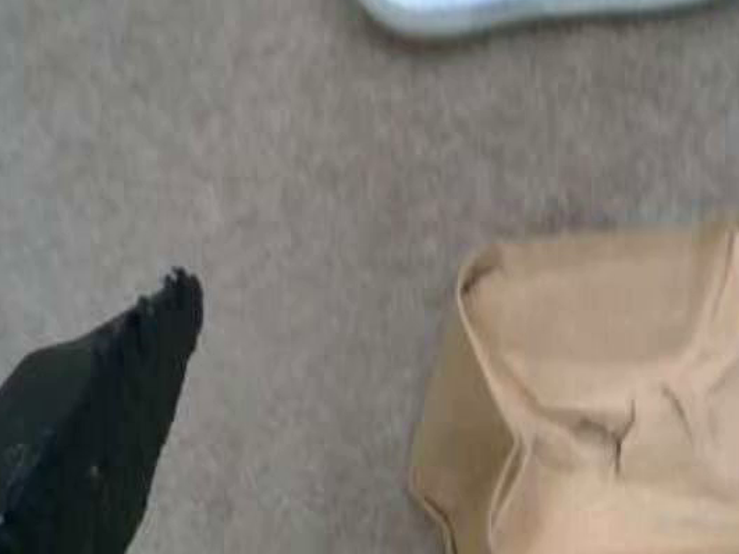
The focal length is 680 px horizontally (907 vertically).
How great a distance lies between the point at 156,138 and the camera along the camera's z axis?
0.323 metres

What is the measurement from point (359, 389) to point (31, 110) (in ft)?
0.585

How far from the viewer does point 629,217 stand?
330mm

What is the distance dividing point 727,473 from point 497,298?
0.285 feet

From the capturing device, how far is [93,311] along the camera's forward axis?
29.7 centimetres

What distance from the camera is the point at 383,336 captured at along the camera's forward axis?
30.1 cm

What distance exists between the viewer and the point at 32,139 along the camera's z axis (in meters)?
0.318

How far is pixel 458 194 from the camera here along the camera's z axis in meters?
0.327

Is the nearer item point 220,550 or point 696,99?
point 220,550

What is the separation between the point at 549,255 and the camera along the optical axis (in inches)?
9.23

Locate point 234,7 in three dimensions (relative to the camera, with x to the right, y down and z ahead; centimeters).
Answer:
(-6.7, -10.2, 35.0)

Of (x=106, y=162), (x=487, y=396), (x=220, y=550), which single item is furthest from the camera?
(x=106, y=162)

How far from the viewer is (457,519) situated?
254 mm

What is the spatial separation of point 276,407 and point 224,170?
0.089m

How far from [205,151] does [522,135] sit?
15.5cm

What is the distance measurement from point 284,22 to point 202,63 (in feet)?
0.144

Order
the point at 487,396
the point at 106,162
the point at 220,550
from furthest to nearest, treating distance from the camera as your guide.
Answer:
the point at 106,162 > the point at 220,550 > the point at 487,396

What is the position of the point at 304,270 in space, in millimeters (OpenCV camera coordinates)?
(-29, -2, 307)

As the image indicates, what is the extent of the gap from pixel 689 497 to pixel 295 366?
0.160 m

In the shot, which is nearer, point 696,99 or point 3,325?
point 3,325

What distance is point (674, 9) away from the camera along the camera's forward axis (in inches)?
14.75

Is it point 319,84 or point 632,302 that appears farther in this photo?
point 319,84

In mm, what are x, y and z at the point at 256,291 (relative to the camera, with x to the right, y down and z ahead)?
(-49, 5, 303)
